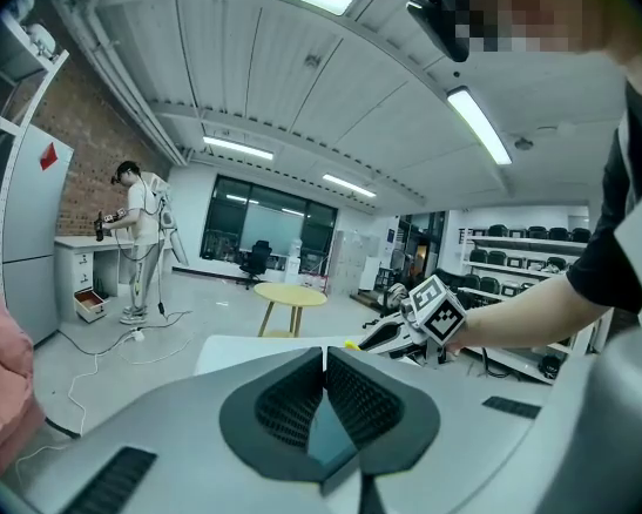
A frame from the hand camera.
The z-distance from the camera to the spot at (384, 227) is 555 cm.
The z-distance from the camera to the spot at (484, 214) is 488 cm.
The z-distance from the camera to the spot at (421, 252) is 552 cm.
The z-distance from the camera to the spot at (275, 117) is 226 cm.
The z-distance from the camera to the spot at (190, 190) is 372 cm.
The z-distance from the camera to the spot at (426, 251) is 546 cm.
